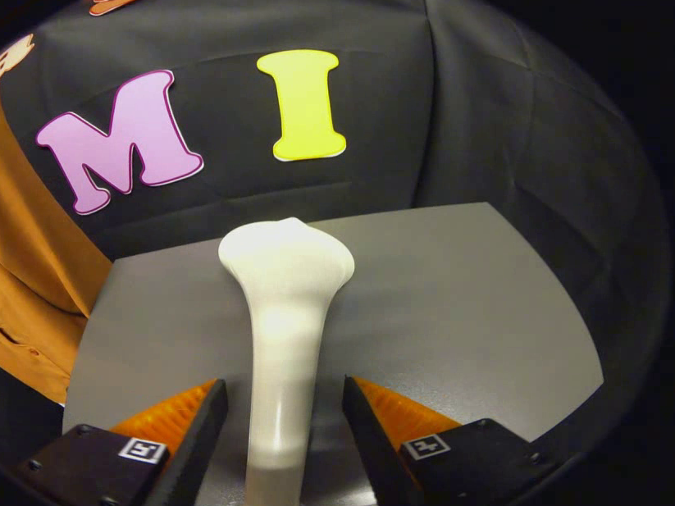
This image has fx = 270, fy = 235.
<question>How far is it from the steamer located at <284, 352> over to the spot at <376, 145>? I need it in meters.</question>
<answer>About 0.618 m.</answer>
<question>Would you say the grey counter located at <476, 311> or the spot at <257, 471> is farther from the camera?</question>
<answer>The grey counter located at <476, 311>.</answer>
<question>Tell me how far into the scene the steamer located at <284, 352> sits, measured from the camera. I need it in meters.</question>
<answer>About 0.156 m.</answer>
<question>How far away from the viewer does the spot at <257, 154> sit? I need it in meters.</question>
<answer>About 0.538 m.</answer>
